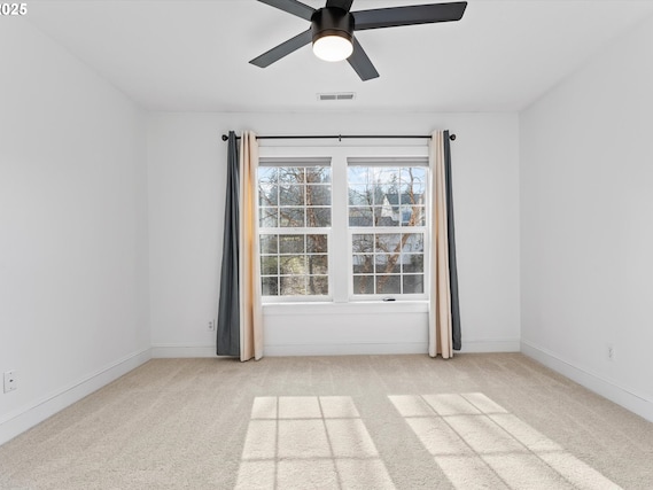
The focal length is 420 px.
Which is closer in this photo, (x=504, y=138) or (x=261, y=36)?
(x=261, y=36)

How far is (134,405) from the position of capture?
3092 millimetres

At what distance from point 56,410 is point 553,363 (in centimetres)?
393

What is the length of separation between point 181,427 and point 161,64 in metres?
2.62

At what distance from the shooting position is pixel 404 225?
14.9ft

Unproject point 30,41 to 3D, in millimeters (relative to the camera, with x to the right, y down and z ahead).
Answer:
(-1862, -1279, 2745)

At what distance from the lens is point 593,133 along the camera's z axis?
3153 mm

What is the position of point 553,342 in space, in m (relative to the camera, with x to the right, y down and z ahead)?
(2.04, 0.88, 3.74)

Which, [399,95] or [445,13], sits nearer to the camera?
[445,13]

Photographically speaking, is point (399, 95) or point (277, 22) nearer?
point (277, 22)

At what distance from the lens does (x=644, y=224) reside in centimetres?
265

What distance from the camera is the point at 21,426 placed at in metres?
2.63

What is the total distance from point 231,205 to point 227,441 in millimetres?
2384

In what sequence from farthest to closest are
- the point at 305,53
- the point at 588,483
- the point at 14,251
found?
the point at 305,53 → the point at 14,251 → the point at 588,483

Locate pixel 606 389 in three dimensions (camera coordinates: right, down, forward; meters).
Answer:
(2.03, 1.05, 3.00)

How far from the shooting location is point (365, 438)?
8.05 feet

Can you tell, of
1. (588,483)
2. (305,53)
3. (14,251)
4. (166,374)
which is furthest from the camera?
(166,374)

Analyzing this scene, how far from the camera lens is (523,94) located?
3.87 metres

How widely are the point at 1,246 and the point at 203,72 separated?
6.19 ft

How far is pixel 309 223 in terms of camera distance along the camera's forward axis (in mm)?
4533

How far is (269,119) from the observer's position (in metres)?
4.43

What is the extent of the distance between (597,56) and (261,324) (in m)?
3.66

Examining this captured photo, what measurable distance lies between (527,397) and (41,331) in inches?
133
